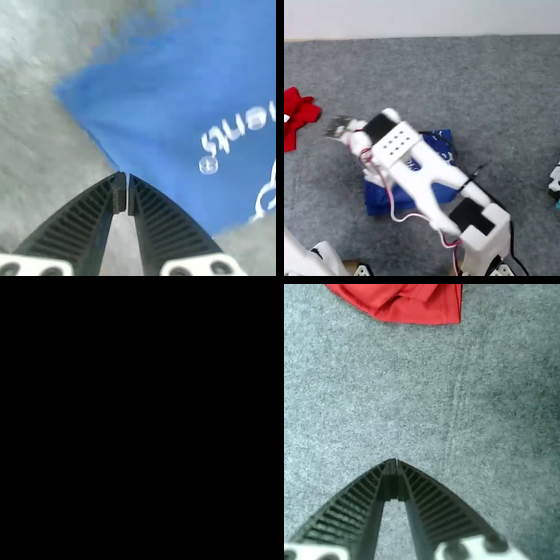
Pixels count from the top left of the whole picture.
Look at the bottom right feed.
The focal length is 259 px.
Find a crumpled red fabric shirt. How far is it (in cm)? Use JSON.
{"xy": [401, 301], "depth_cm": 25.9}
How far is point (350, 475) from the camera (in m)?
0.28
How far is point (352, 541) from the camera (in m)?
0.08
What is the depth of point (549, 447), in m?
0.24
